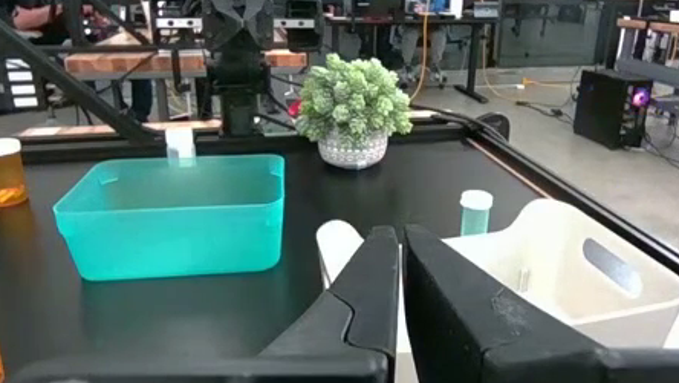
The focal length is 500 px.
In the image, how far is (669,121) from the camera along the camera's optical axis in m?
3.739

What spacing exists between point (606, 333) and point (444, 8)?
464.9 centimetres

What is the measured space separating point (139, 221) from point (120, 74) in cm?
157.4

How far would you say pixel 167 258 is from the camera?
422mm

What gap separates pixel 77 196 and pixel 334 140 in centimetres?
29.8

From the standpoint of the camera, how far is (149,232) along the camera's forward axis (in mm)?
409

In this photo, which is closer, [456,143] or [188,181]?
[188,181]

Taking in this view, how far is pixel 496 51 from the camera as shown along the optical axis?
5.182m

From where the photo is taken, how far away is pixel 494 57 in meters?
5.214

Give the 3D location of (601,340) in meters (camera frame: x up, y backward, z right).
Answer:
(-0.079, -0.259, 0.139)

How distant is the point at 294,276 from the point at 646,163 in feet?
11.382

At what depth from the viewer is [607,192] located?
9.203 feet

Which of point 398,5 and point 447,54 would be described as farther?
point 447,54

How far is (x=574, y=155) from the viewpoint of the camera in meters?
3.382

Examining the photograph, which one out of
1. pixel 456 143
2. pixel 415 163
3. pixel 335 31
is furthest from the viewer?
pixel 335 31

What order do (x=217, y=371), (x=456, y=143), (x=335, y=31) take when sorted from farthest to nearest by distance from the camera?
(x=335, y=31) → (x=456, y=143) → (x=217, y=371)

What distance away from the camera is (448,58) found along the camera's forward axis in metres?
5.189

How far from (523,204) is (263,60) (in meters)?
0.408

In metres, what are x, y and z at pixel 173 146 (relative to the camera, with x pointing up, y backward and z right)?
(0.057, -0.626, -0.207)

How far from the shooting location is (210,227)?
0.412m

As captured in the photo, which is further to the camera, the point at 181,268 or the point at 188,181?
the point at 188,181

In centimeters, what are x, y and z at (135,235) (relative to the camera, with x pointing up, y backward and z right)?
(-3.5, -40.9, -16.5)

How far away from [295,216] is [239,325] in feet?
0.607
